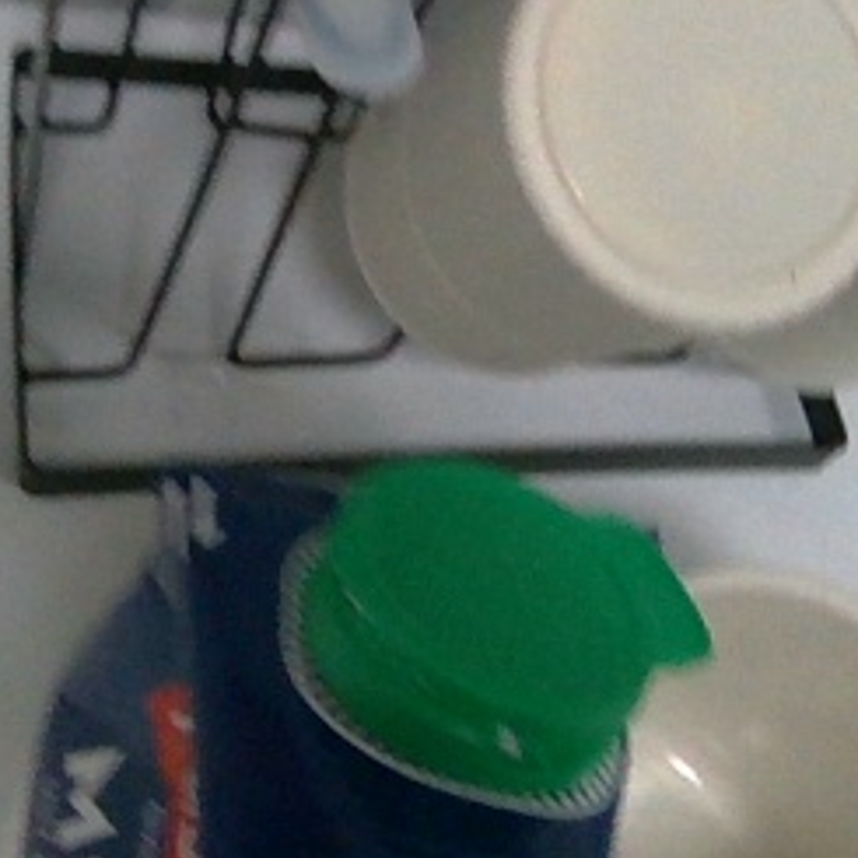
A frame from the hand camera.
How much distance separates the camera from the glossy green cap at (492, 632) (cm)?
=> about 11.5 cm
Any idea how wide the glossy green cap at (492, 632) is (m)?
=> about 0.030 m
